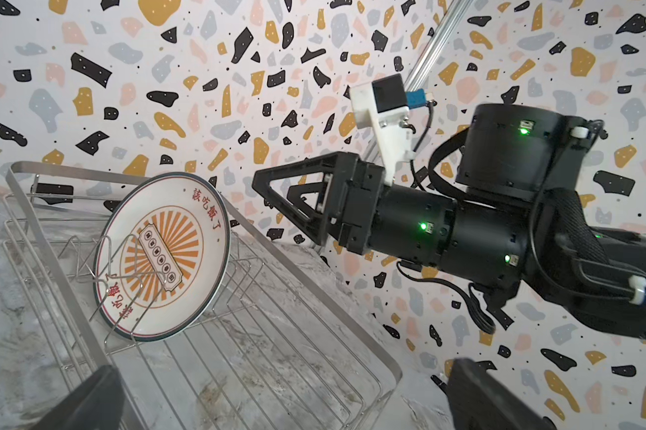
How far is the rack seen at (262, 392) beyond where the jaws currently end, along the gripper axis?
8.2 inches
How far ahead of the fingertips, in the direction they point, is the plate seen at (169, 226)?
11.0 inches
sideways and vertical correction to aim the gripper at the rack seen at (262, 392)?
1.0 inches to the left, 12.0 inches down
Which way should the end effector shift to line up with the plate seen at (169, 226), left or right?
left
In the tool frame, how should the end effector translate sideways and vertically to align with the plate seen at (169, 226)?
5.2 inches to the left, 4.8 inches down
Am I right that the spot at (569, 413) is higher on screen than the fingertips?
no
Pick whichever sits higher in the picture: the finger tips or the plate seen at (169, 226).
the plate seen at (169, 226)
